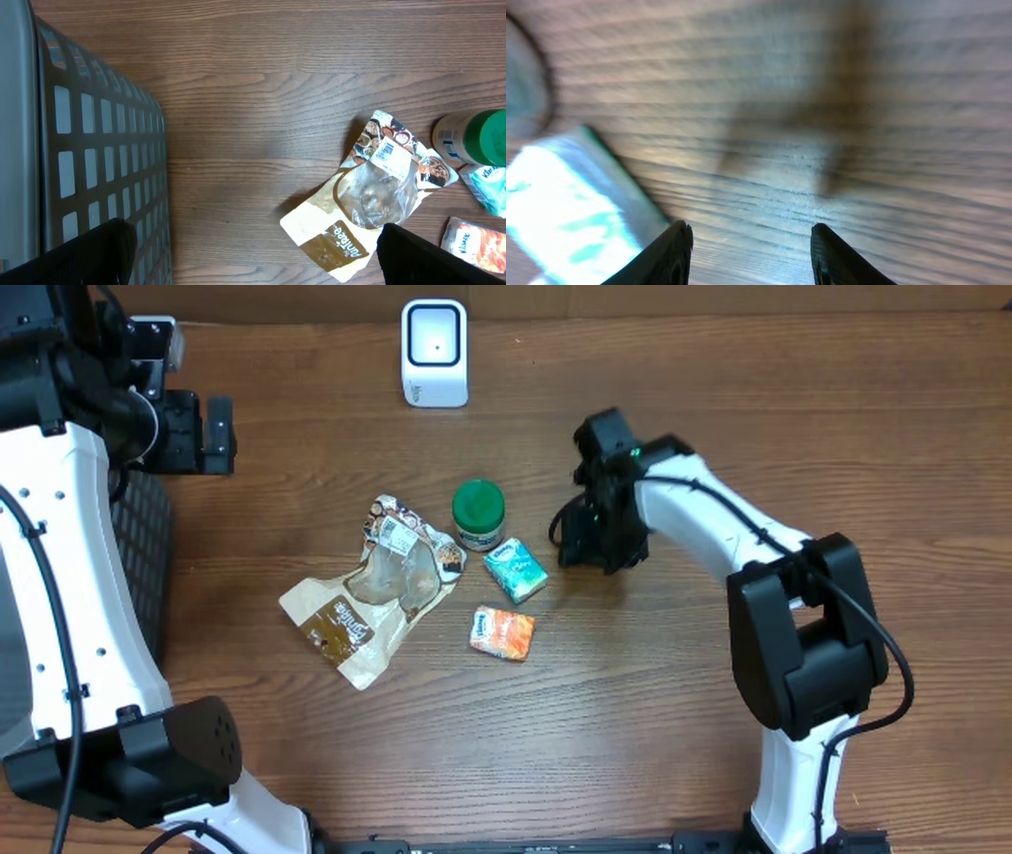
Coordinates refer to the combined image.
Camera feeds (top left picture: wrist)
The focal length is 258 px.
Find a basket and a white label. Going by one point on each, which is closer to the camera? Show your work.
Basket: at (94, 158), depth ≈ 16.5 cm
White label: at (393, 155), depth ≈ 31.9 cm
Comparison: 16.5 < 31.9
Closer: basket
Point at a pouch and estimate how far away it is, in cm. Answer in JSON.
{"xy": [371, 197], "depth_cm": 33.5}
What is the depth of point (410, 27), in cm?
35.9
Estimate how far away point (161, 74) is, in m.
0.38
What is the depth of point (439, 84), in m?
0.36
